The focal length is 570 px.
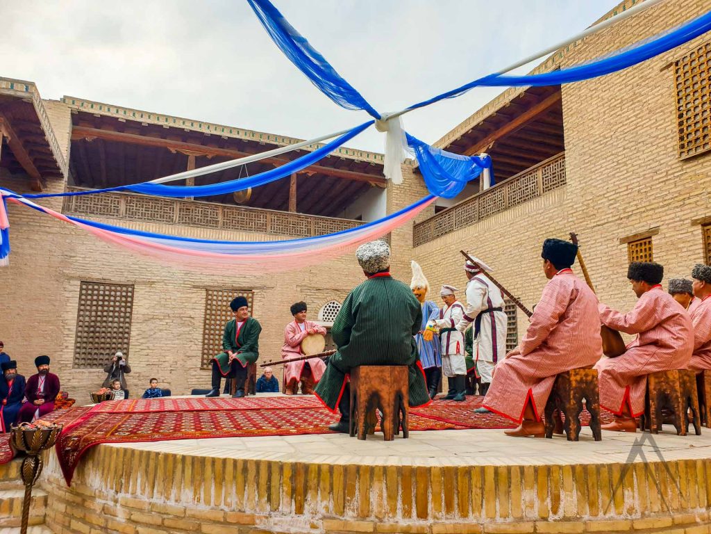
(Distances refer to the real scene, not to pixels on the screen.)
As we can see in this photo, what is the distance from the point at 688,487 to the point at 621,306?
22.7 ft

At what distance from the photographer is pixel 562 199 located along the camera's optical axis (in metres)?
10.5

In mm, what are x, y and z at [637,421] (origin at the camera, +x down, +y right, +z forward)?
(1153, 2106, 4234)

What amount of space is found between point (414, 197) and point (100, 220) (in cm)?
821

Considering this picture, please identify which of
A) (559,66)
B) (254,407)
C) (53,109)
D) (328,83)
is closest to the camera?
(328,83)

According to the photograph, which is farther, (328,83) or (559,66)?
(559,66)

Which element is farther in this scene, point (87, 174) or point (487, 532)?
point (87, 174)

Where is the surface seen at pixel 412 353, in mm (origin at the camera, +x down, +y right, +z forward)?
(549, 359, 3602)

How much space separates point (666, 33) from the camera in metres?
3.97

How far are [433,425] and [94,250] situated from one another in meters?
11.0

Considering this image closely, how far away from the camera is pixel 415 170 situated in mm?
16062

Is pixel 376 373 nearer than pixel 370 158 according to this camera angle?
Yes

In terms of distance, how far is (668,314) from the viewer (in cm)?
394

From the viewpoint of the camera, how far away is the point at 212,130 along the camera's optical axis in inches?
552

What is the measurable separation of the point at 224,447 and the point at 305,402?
3.68 meters

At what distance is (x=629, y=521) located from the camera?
2.43 m

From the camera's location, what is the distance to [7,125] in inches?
391

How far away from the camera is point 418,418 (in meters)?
4.62

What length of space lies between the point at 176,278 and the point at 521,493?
1212 cm

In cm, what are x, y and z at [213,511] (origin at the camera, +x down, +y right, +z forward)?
(110, -64, 256)

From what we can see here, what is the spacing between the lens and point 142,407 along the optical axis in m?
5.83

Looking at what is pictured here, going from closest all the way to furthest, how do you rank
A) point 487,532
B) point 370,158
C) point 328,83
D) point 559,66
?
point 487,532 → point 328,83 → point 559,66 → point 370,158

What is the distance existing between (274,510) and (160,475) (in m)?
0.63
